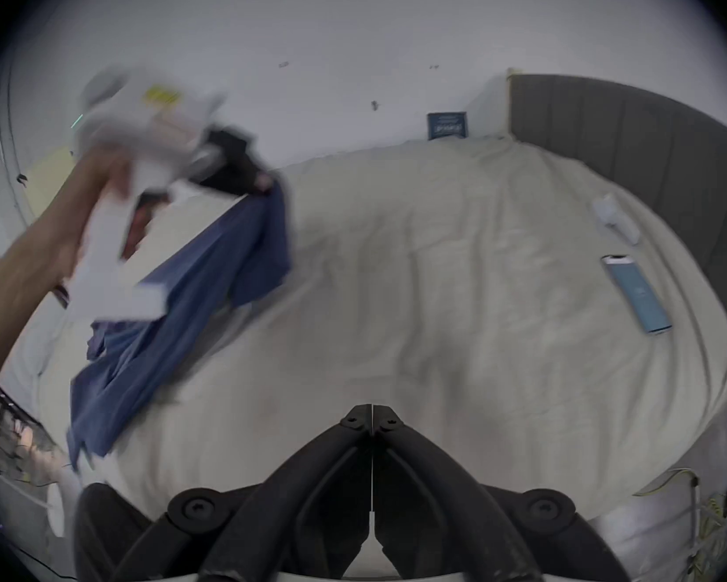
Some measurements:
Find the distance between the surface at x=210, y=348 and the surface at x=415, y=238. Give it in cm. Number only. 32
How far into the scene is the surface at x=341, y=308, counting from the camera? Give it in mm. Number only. 283
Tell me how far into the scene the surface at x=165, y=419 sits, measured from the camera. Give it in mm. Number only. 209
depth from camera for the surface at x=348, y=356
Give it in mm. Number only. 237
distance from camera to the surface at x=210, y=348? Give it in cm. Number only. 27
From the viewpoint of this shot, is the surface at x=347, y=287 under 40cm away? yes
